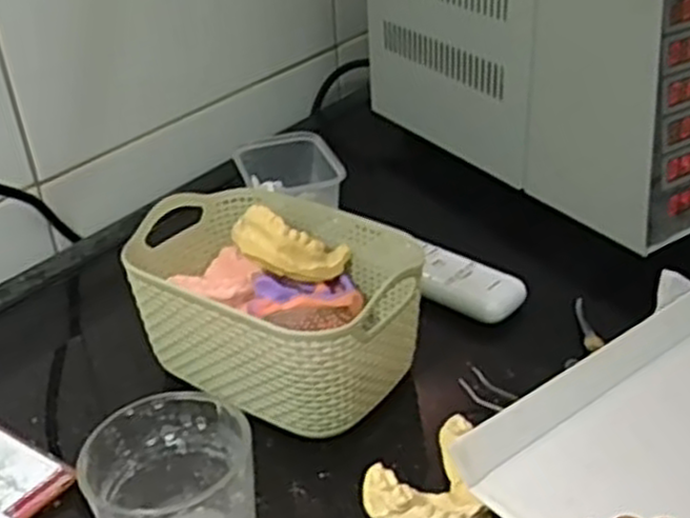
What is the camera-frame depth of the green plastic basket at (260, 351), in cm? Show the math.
Opposite edges: (121, 265), (424, 265)
True size across the line of sight ≈ 18.3 cm
Size in pixels = 424 − 121 = 303 px
Focal length ≈ 820 px
Depth = focal length × true size / size in pixels = 820 × 18.3 / 303 = 49.5 cm
